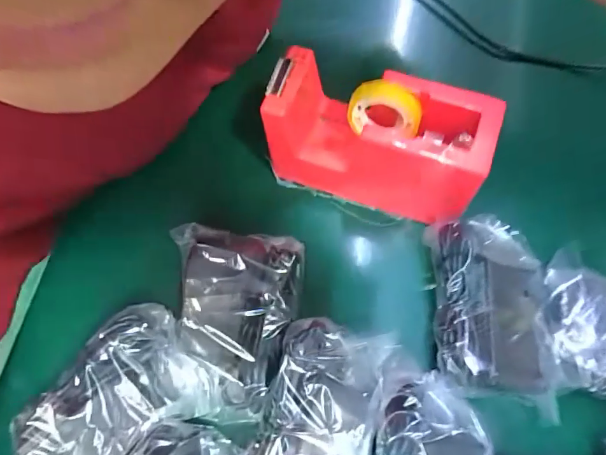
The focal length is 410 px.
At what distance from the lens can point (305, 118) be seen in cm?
27.5

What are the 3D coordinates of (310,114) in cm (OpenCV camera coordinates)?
(0.5, -7.4, 27.5)

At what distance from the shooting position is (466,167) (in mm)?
212

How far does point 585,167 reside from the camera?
311 mm

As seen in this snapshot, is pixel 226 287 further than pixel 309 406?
Yes

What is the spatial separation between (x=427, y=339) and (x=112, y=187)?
22.2 centimetres

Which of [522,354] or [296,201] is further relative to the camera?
[296,201]

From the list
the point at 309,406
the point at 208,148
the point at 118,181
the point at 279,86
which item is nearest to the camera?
the point at 309,406

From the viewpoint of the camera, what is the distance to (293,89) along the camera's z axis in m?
0.235

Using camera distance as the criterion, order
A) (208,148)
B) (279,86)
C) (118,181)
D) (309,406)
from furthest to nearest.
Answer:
(208,148)
(118,181)
(279,86)
(309,406)

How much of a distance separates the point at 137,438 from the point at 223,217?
14.5 cm

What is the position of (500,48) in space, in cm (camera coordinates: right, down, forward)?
(16.3, -14.8, 34.4)

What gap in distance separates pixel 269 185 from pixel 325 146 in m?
0.056

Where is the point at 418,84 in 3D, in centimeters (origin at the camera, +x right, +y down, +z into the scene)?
(6.2, -7.7, 22.4)

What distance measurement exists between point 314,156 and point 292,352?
0.124 metres

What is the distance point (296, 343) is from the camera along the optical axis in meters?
0.219

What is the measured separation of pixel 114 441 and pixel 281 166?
7.40 inches

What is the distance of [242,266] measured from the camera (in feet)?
0.792

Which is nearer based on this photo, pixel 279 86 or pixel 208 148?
pixel 279 86

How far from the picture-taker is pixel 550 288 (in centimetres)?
23.5

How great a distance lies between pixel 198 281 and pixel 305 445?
4.22 inches

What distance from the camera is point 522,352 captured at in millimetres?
212

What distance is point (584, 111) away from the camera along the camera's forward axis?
0.316 metres
